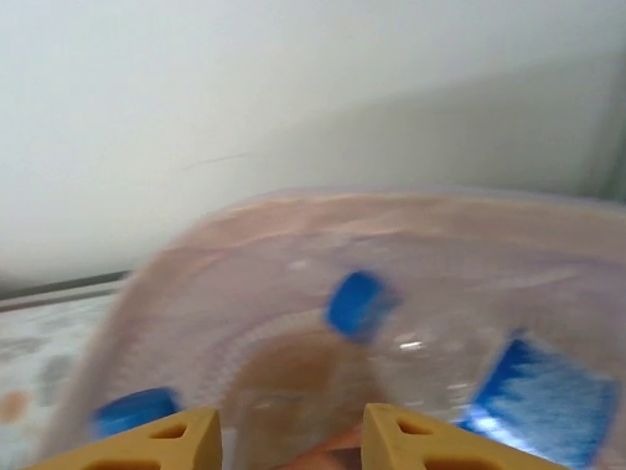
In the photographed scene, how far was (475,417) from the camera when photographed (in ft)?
0.574

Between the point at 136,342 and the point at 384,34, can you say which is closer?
the point at 136,342

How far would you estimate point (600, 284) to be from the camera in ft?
0.585

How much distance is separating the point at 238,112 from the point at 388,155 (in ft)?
0.509

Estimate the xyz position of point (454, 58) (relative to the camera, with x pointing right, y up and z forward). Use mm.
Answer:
(115, 143, 407)

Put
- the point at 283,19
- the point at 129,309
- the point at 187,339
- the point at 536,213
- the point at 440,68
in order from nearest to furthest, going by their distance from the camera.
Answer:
the point at 536,213 → the point at 129,309 → the point at 187,339 → the point at 283,19 → the point at 440,68

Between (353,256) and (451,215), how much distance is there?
4.5 cm

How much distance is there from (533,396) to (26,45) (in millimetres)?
413

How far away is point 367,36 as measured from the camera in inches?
15.20

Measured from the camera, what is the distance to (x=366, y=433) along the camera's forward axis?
8.9cm

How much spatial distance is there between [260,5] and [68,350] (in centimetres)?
43.7

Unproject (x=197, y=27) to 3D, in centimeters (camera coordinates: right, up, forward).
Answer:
(-8.7, 15.6, 36.9)

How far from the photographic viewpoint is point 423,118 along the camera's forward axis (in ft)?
1.500

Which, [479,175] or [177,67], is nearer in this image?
[177,67]

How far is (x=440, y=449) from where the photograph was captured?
73mm

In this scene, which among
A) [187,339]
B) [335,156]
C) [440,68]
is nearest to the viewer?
[187,339]

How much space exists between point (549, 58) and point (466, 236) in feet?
0.997

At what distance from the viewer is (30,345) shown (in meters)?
0.570

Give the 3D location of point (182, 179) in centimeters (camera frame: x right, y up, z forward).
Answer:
(-13.6, 5.8, 50.5)

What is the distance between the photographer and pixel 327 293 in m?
0.231

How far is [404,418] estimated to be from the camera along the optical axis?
0.275 feet

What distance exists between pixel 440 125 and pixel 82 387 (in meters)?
0.386
